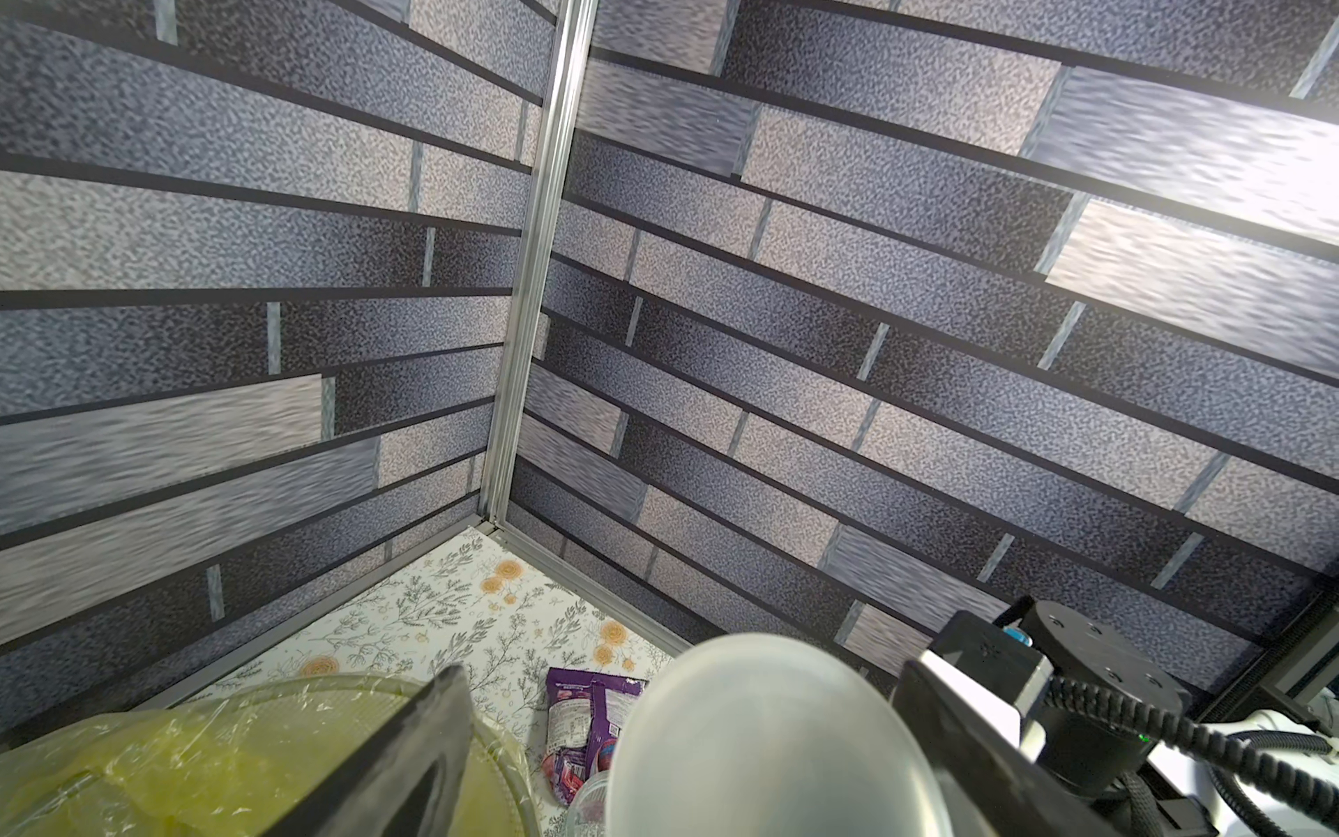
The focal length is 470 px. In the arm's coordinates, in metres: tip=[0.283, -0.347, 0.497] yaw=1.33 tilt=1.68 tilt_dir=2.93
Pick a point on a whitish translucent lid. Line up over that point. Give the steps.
Whitish translucent lid: at (760, 724)
Spot straight below the gripper: (677, 682)
Offset right in the picture: about 0.013 m
Offset up in the picture: about -0.011 m
Picture right, in the arm's axes = (cos(yaw), sin(yaw)) = (cos(1.33), sin(1.33)) = (0.238, 0.971)
Picture up, in the arm's axes = (-sin(yaw), cos(yaw)) = (-0.971, 0.238)
Move = offset right * picture right + offset up * picture up = 0.013 * (0.238, 0.971) + (-0.011) * (-0.971, 0.238) = (0.014, 0.010) m
Target = tip + move = (0.283, -0.347) + (0.014, 0.010) = (0.297, -0.337) m
Distance to move = sqrt(0.014^2 + 0.010^2) = 0.017 m
Lined up before moving (within 0.02 m)? 0.017 < 0.02, so yes
